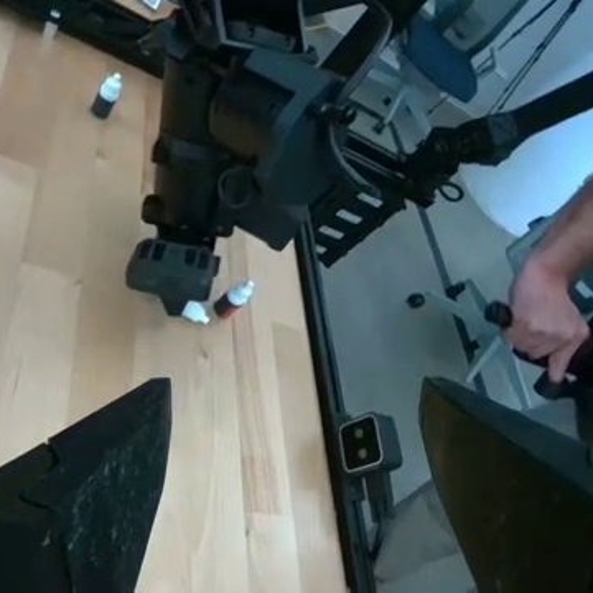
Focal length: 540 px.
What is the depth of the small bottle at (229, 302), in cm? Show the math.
True size ~ 4.5 cm
Edge pixels: (215, 313), (254, 284)
Apparent size = sqrt((254 - 215)**2 + (313 - 284)**2) = 49 px
Depth = focal length * true size / apparent size = 540 * 4.5 / 49 = 49.6 cm
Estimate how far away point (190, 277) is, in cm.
34.4
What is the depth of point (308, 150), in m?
0.304
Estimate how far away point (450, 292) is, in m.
2.412
